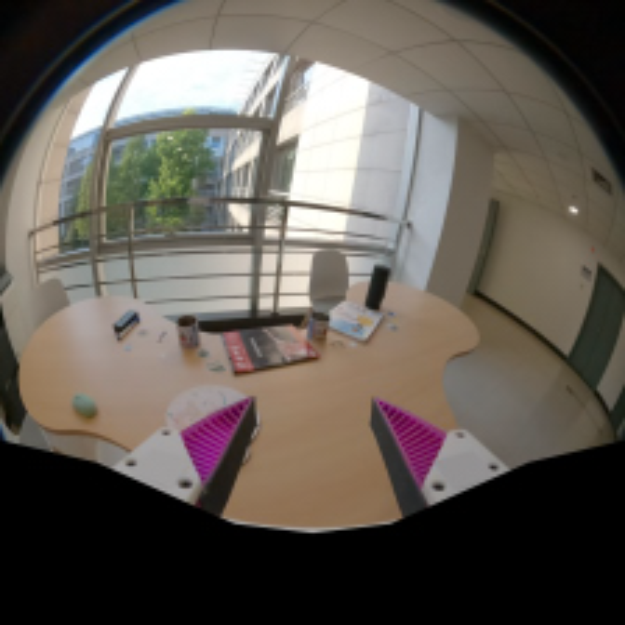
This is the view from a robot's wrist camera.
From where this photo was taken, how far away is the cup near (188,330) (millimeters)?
668 mm or so.

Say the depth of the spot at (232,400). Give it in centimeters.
Looks like 55.4 cm.

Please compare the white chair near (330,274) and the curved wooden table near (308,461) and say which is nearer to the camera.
The curved wooden table is closest.

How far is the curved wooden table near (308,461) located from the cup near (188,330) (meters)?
Somewhere around 0.501 m.

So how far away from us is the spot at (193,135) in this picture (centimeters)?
Roughly 133.9 cm.

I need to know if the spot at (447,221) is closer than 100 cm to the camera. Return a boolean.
False

